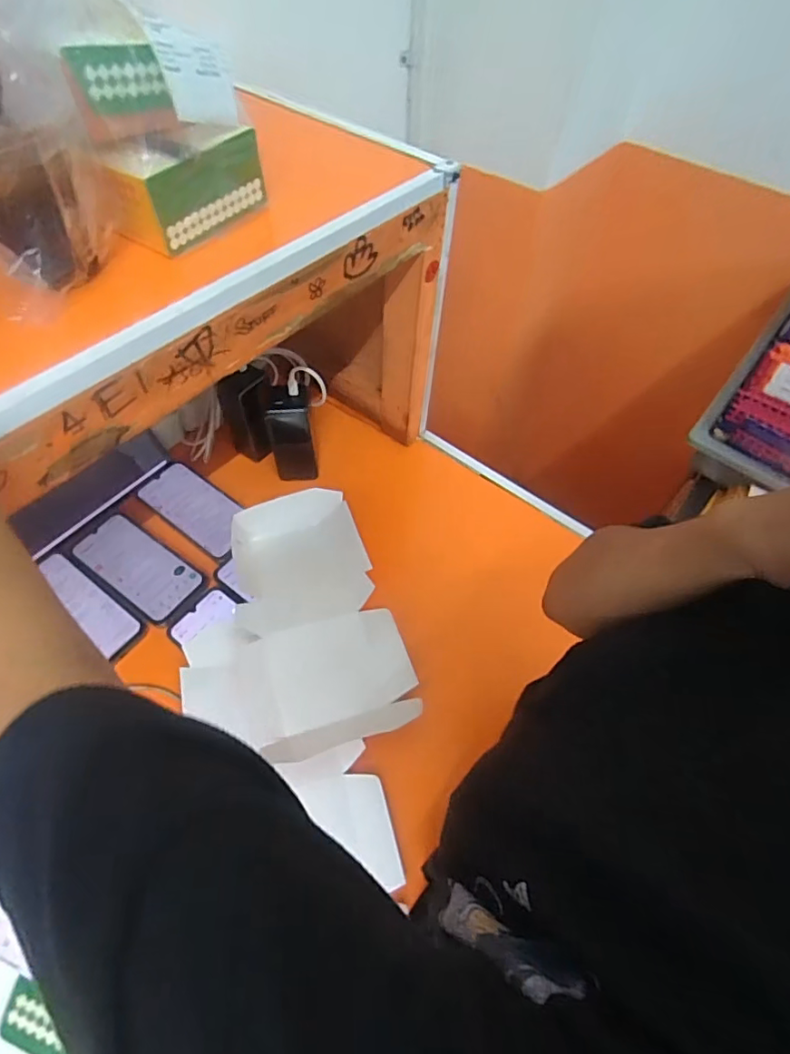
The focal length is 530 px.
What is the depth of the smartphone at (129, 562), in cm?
65.9
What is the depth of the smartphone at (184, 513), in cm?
70.8
